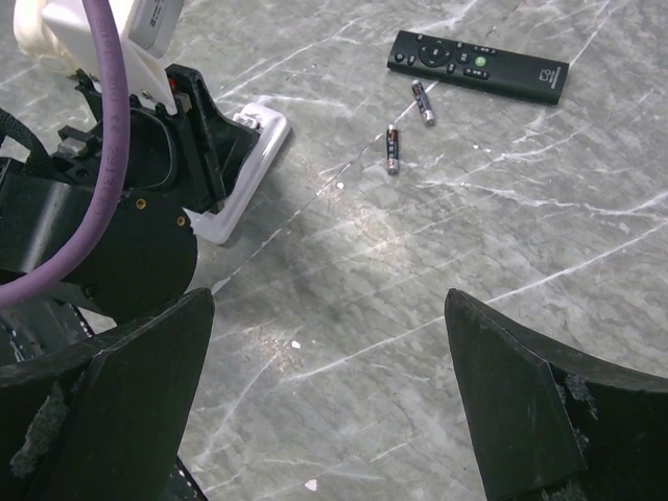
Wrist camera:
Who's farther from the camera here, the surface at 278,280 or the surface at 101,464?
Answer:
the surface at 278,280
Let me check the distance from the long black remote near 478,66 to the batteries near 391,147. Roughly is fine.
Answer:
0.10 m
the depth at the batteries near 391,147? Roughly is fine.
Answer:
0.36 m
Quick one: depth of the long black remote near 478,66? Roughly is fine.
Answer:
0.35 m
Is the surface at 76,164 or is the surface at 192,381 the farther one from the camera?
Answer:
the surface at 76,164
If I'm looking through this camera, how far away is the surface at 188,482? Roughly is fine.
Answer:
0.33 m
